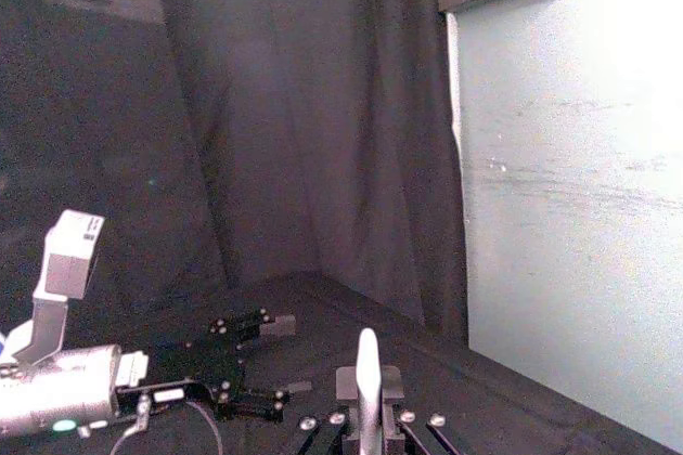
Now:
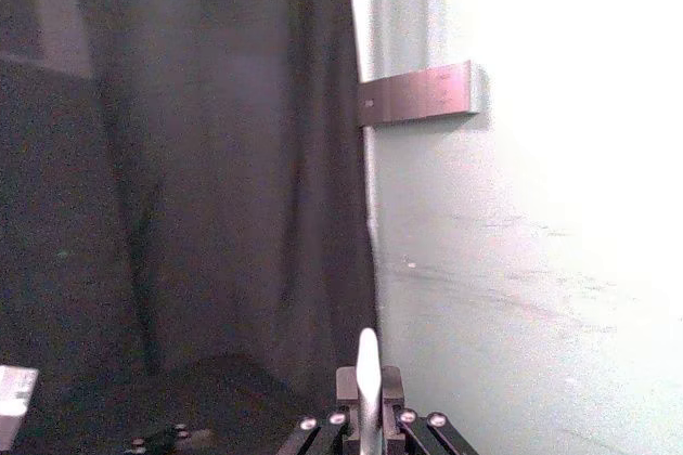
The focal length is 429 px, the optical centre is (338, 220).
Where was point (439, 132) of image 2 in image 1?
[540, 0]
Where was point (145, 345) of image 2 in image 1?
[224, 258]
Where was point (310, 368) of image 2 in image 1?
[391, 286]
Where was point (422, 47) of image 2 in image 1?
out of view
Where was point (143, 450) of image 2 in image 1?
[224, 330]
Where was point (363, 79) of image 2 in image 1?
out of view
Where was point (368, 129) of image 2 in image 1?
[449, 15]
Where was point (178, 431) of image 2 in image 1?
[262, 315]
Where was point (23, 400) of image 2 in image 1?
[90, 241]
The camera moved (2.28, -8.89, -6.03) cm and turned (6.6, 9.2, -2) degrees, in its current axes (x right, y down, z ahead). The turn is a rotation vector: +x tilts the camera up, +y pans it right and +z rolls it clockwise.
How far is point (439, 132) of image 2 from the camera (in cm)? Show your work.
In image 1: (540, 0)
Lens distortion: small
Corrected for the turn = (540, 0) rotated by (-6.6, -9.2, 2) degrees = (460, 75)
Shift in y = 75 − 132 = -57 px
Pixels from centre = 75 − 220 = -145 px
Depth = (focal length × move down − pixels from centre × move ahead) / shift = (429 × (-8.89) − (-145) × (-6.03)) / (-57) = (-3813.81 − 874.35) / (-57) = -4688.16 / (-57) = 82.2 cm
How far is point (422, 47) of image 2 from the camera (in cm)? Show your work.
In image 1: out of view, so can't triangulate
Depth by eye ≈ 81.3 cm
